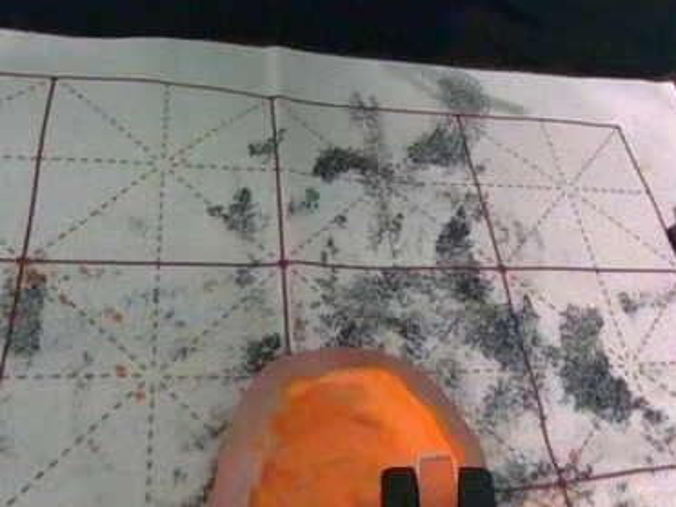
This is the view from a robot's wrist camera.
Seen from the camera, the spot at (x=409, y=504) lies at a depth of 6 inches.
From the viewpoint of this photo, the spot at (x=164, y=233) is 12 inches away.
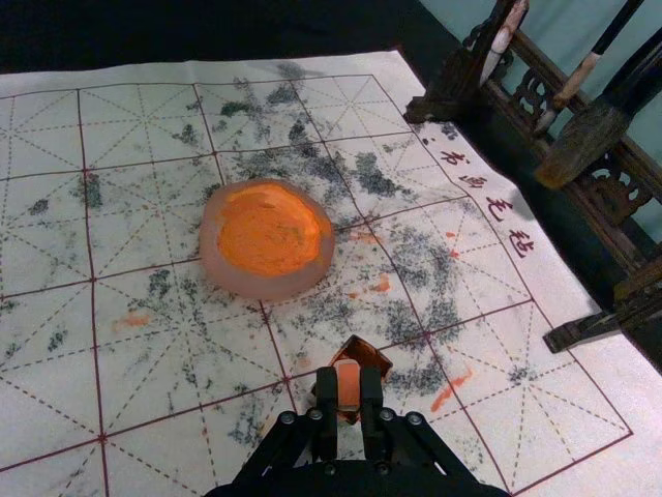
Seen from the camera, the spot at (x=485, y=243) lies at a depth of 13 inches.
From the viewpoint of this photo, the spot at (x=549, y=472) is 9 inches away.
